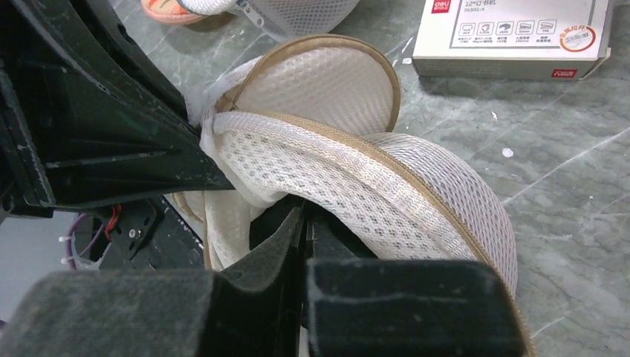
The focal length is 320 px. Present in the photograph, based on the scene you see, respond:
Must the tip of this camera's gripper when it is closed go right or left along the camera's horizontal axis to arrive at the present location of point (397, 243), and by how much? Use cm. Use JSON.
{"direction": "right", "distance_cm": 3.3}

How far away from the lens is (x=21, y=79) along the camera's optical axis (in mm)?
103

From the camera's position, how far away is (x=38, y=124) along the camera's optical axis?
11.3 cm

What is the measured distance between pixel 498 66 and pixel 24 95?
0.835ft

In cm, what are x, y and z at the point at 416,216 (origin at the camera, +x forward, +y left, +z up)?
(11.0, -3.3, -1.4)

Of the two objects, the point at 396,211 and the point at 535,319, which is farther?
the point at 535,319

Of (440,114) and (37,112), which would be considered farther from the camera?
(440,114)

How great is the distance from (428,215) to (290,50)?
0.323 feet

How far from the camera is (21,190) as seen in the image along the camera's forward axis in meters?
0.125

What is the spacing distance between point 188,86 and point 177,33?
9.3cm

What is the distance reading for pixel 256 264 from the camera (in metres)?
0.084

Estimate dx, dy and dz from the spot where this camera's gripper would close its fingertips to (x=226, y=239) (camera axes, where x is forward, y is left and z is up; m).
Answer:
(0.018, 0.044, -0.014)

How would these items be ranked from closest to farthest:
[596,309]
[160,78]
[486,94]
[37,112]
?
[37,112] < [160,78] < [596,309] < [486,94]

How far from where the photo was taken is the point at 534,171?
0.220m

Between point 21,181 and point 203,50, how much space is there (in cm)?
32.2

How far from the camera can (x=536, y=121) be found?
225mm

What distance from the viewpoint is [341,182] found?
4.68 inches

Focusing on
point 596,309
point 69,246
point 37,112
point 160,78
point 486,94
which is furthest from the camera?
point 69,246

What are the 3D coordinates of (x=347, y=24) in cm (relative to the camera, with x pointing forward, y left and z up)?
(31.2, -2.6, 14.7)

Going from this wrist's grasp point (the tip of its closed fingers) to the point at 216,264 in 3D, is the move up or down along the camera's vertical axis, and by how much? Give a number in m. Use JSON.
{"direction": "down", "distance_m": 0.029}

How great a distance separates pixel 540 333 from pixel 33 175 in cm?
27.8

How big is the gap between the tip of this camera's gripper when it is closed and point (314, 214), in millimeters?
14

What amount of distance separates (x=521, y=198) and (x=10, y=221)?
0.720 meters

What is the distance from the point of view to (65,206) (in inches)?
5.25

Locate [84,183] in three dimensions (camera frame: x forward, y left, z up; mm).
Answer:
(140, 104, -3)

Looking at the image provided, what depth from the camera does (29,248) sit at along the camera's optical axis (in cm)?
48.3

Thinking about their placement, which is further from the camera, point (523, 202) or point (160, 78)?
point (523, 202)
